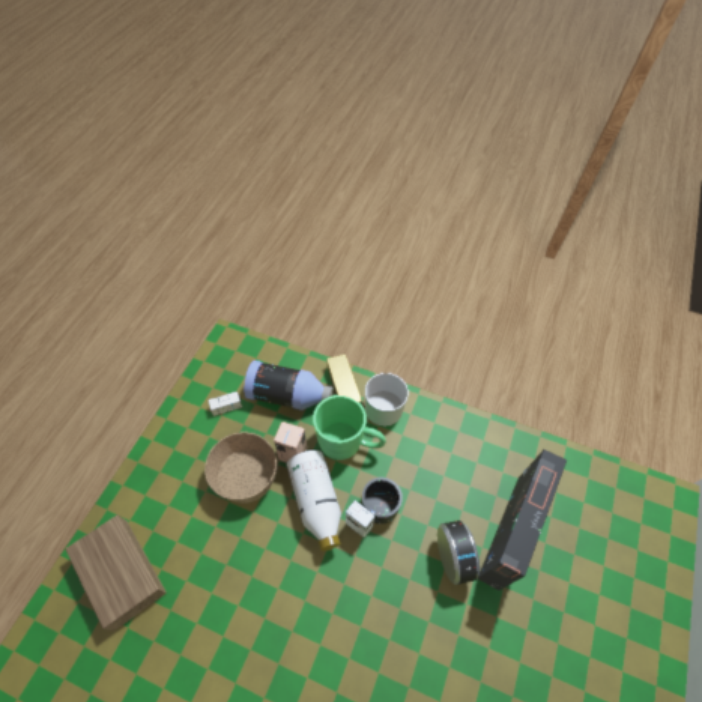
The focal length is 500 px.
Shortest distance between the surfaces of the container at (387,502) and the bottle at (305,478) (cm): 3.5 cm
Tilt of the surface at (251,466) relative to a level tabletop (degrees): 0 degrees
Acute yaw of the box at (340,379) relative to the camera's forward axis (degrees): 18 degrees
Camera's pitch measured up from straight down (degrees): 34 degrees
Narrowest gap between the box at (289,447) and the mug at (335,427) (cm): 1.6 cm
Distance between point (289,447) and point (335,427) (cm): 11.9 cm
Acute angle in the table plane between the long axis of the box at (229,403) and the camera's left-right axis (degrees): 20 degrees
